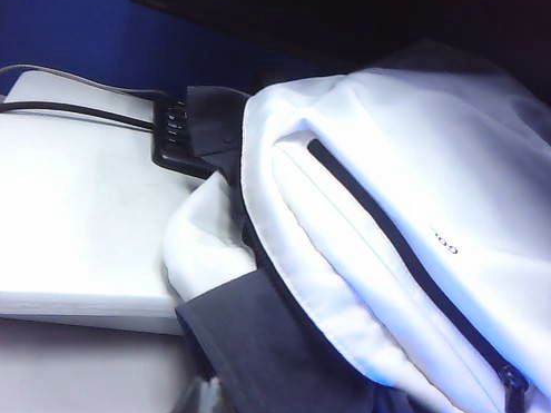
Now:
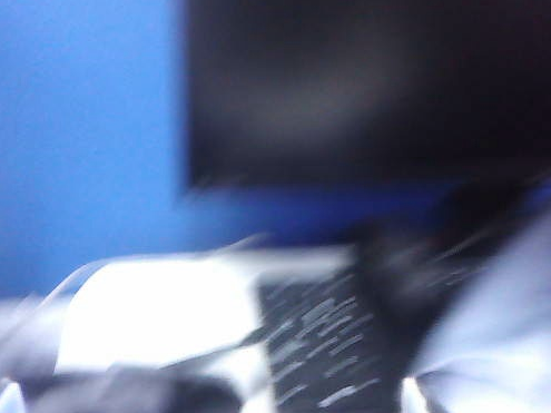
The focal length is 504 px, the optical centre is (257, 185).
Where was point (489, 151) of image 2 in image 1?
[346, 43]
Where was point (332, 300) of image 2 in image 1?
hidden
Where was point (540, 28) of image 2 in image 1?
out of view
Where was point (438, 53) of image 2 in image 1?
out of view
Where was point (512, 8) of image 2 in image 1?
out of view
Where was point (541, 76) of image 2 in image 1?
out of view
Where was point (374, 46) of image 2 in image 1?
out of view
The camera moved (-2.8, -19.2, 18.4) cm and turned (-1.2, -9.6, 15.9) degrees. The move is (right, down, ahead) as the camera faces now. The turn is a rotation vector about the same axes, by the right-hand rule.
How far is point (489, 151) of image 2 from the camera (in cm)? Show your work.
In image 1: (346, 43)
Lens distortion: small
Corrected for the turn = (346, 43) rotated by (1.2, 9.6, -15.9) degrees = (390, -6)
Shift in y = -6 − 151 = -157 px
Pixels from centre = -6 − 185 = -191 px
Depth = (focal length × move down − pixels from centre × move ahead) ÷ shift = (504 × (-19.2) − (-191) × 18.4) ÷ (-157) = (-9676.8 − (-3514.4)) ÷ (-157) = -6162.4 ÷ (-157) = 39.3 cm
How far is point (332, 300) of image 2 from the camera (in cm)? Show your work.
In image 1: hidden, so can't triangulate
Depth ≈ 43.7 cm
